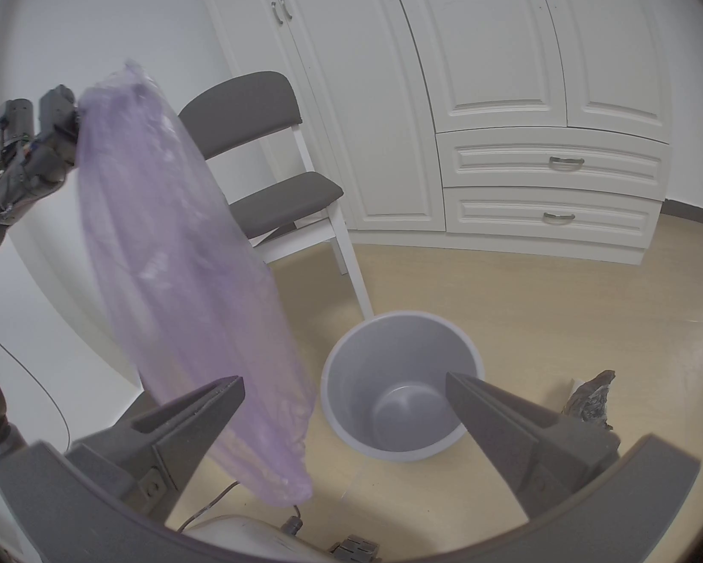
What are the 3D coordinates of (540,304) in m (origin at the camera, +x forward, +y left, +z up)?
(0.534, -0.555, -0.073)

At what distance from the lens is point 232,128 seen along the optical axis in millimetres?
512

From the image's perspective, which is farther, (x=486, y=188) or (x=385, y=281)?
(x=385, y=281)

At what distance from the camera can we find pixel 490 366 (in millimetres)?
469

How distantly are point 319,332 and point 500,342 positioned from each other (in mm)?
529

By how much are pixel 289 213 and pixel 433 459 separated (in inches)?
21.29

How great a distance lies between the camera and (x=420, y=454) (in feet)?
0.675

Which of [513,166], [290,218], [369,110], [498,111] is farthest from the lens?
[369,110]

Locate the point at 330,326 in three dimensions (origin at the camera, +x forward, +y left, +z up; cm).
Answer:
(72.1, 6.8, -14.7)

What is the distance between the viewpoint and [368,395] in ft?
1.475

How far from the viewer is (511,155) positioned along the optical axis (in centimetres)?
50.7

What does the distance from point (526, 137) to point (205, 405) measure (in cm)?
80.4

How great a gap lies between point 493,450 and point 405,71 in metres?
0.805

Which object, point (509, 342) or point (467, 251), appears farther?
point (467, 251)

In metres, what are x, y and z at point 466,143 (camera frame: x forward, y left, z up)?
(0.554, -0.353, 0.410)

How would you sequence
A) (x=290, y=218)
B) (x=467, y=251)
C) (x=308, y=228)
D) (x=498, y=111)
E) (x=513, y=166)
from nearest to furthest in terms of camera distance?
(x=290, y=218), (x=308, y=228), (x=498, y=111), (x=513, y=166), (x=467, y=251)

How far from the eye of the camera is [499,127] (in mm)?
476

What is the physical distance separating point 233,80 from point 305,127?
35.4 cm

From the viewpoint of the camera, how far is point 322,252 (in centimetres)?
112.7

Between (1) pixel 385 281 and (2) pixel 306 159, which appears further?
(1) pixel 385 281

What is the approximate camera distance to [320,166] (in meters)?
0.863

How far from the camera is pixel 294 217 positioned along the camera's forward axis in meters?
0.362

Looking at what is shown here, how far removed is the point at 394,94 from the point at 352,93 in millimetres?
147
